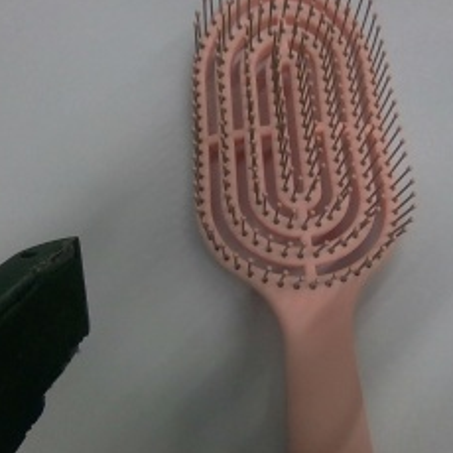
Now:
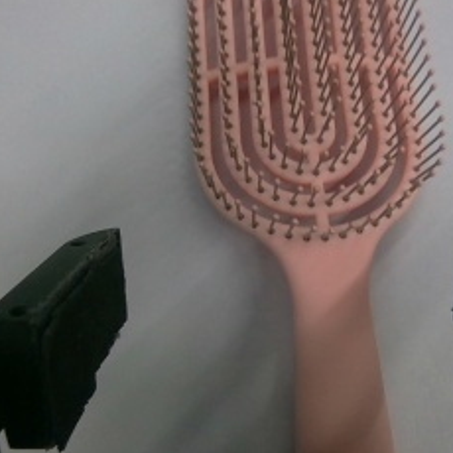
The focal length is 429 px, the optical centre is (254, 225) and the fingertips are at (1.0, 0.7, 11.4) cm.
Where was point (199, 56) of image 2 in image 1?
[201, 122]
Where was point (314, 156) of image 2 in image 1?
[302, 213]
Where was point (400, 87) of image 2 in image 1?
[378, 152]
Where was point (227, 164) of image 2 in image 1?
[225, 219]
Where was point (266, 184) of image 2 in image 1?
[261, 237]
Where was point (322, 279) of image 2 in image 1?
[310, 323]
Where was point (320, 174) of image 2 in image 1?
[308, 229]
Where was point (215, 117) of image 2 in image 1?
[215, 176]
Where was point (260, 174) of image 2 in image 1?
[256, 229]
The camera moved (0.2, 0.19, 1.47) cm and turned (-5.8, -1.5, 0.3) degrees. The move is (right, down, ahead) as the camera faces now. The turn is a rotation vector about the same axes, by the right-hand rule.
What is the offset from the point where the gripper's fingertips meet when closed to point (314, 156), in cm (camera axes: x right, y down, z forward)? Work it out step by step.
In image 1: (302, 213)
Lens distortion: small
Without the rotation = (302, 213) rotated by (5.8, 1.5, -0.3) degrees = (314, 169)
Parallax in y = 169 - 156 = 13 px
Pixels from centre = 169 - 225 = -56 px
Depth = (focal length × move down - pixels from centre × move ahead) / parallax = (429 × 0.19 - (-56) × 1.47) / 13 = (81.51 - (-82.32)) / 13 = 163.83 / 13 = 12.6 cm
Right of the camera = (x - centre x) × depth / focal length = (314 - 254) × 12.6 / 429 = 1.8 cm
Down from the camera = (y - centre y) × depth / focal length = (156 - 225) × 12.6 / 429 = -2.0 cm
From the fingertips = (right, down, depth) - fingertips = (1.8, -2.0, 12.6) - (1.0, 0.7, 11.4) = (0.8, -2.7, 1.2) cm
Is that point where the fingertips would close? no
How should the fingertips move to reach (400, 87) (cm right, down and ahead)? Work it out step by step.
In image 1: (378, 152)
Lens distortion: small
Without the rotation = (378, 152) rotated by (5.8, 1.5, -0.3) degrees = (393, 105)
Parallax in y = 105 - 87 = 18 px
Pixels from centre = 105 - 225 = -120 px
Depth = (focal length × move down - pixels from centre × move ahead) / parallax = (429 × 0.19 - (-120) × 1.47) / 18 = (81.51 - (-176.4)) / 18 = 257.91 / 18 = 14.3 cm
Right of the camera = (x - centre x) × depth / focal length = (400 - 254) × 14.3 / 429 = 4.9 cm
Down from the camera = (y - centre y) × depth / focal length = (87 - 225) × 14.3 / 429 = -4.6 cm
From the fingertips = (right, down, depth) - fingertips = (4.9, -4.6, 14.3) - (1.0, 0.7, 11.4) = (3.9, -5.3, 2.9) cm
Is that point where the fingertips would close? no
